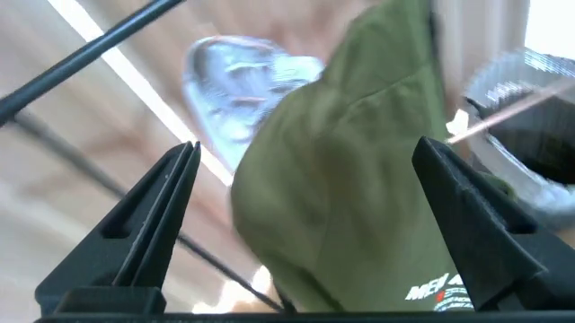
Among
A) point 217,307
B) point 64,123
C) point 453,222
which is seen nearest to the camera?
point 453,222

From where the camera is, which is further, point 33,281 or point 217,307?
point 217,307

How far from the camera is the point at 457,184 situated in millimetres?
123

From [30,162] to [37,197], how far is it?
0.104 meters

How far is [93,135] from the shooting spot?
64.0 centimetres

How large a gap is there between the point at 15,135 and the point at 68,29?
24.0 centimetres

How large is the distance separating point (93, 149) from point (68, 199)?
0.151m

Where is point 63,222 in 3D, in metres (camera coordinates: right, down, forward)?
(-0.553, 0.151, 0.726)

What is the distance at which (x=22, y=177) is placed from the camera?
24.43 inches

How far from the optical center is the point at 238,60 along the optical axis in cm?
49.8

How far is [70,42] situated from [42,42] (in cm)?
4.1

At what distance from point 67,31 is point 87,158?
10.71 inches

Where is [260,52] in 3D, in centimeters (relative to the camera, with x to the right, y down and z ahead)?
(-3.9, -18.3, 48.3)

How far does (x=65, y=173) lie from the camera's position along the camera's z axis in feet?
2.128

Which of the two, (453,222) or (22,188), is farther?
(22,188)

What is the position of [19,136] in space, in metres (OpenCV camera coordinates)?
(-0.522, -0.050, 0.571)

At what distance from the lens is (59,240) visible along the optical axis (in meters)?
0.751

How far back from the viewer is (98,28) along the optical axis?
53.8 cm

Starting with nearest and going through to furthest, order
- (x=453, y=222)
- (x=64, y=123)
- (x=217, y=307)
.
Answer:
(x=453, y=222)
(x=64, y=123)
(x=217, y=307)

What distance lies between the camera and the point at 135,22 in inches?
16.63

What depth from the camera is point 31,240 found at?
72.1 centimetres

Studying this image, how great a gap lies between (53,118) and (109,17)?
0.234 meters
